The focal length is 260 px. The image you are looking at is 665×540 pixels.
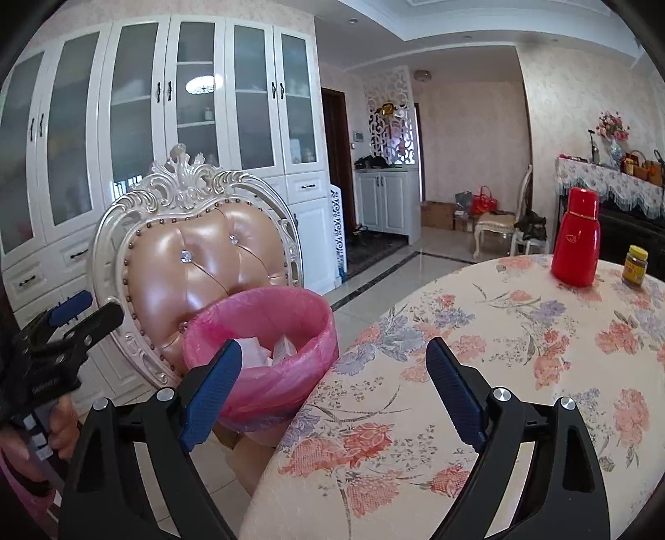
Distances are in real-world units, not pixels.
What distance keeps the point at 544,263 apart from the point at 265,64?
1848 mm

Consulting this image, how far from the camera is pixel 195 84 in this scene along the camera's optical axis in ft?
3.19

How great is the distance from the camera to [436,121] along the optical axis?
3381mm

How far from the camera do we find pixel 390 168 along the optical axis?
2999 millimetres

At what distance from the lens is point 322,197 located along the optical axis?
1.92 meters

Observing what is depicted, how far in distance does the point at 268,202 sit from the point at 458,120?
392.6 cm

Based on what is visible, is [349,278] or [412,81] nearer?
[349,278]

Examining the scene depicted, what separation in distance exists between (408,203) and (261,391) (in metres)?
3.11

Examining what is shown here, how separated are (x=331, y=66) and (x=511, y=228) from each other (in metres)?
2.92

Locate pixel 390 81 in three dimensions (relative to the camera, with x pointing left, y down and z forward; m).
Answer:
(-0.757, -2.620, 2.690)

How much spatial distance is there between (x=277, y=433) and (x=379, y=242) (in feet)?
10.12

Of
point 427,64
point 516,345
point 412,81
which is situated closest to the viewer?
point 516,345

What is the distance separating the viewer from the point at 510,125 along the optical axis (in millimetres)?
2570

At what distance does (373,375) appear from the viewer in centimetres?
30.9

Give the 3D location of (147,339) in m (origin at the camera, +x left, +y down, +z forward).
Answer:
(0.327, 0.115, 0.350)

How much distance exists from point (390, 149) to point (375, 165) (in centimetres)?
32.0

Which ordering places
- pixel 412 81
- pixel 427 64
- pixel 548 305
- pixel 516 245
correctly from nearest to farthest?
1. pixel 548 305
2. pixel 516 245
3. pixel 427 64
4. pixel 412 81

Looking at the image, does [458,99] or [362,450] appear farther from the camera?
[458,99]

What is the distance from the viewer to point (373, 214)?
3.39m

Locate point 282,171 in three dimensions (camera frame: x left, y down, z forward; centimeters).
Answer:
(34.6, -68.9, 159.5)

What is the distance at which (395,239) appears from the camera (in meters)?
3.35

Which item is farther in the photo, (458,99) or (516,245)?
(458,99)

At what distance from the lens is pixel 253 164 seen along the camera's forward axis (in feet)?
4.66
